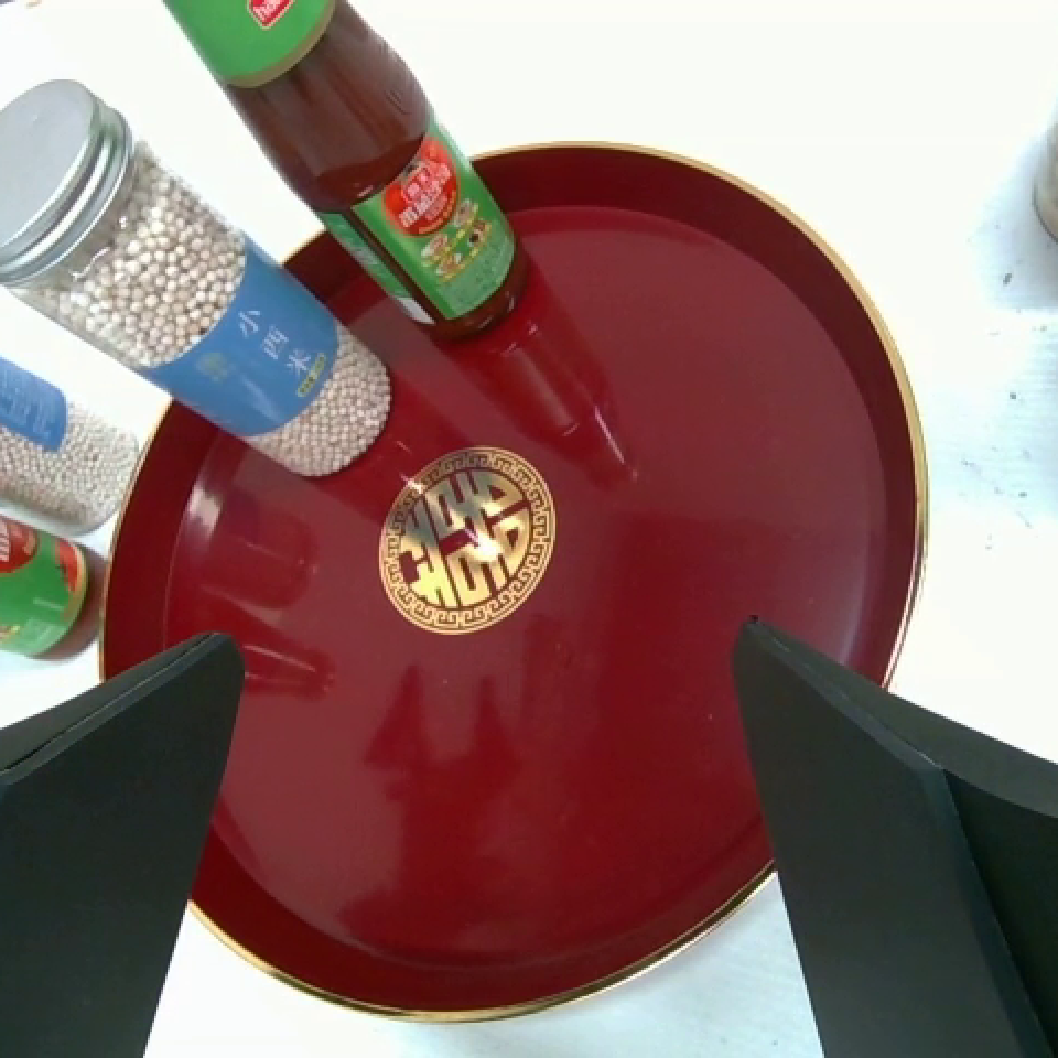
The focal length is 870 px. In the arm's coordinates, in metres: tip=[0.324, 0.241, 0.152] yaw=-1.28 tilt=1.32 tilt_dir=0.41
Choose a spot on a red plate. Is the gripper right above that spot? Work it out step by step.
Red plate: pixel (488, 810)
Where the gripper would land: (680, 761)
Error right in the image: about -0.064 m
Error up in the image: about -0.010 m
Image right, in the arm's axes = (cos(yaw), sin(yaw)) = (cos(-1.28), sin(-1.28)) = (0.287, -0.958)
Image up, in the arm's axes = (-sin(yaw), cos(yaw)) = (0.958, 0.287)
Move = error right * image right + error up * image up = -0.064 * (0.287, -0.958) + (-0.010) * (0.958, 0.287) = (-0.028, 0.058) m
Target = tip + move = (0.324, 0.241) + (-0.028, 0.058) = (0.296, 0.299) m
Distance to move = sqrt((-0.028)^2 + 0.058^2) = 0.064 m
Lined up (within 0.02 m)? 0.064 >= 0.02, so no
